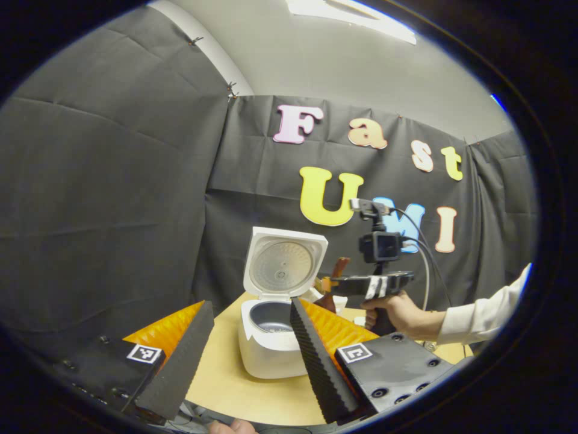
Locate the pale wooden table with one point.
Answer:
(226, 380)

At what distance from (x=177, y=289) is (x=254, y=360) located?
28.90 inches

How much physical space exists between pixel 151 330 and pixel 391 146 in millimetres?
1377

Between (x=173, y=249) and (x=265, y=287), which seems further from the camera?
(x=173, y=249)

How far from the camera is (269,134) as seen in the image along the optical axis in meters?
1.116

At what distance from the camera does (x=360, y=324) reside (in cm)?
71.0

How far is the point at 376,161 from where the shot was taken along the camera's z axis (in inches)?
41.47

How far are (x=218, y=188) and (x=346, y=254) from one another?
849 mm

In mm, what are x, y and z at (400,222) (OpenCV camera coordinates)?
(676, 33, 1011)

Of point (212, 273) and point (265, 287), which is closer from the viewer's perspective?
point (265, 287)

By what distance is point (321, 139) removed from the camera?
1.094 meters

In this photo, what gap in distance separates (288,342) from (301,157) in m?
1.027

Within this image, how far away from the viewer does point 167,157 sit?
701 mm

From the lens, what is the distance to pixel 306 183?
3.459 feet

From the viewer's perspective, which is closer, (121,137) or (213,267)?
(121,137)

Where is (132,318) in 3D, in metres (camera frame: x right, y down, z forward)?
(-0.641, 0.507, 0.505)

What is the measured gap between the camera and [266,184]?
42.14 inches

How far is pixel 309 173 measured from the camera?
3.472 feet
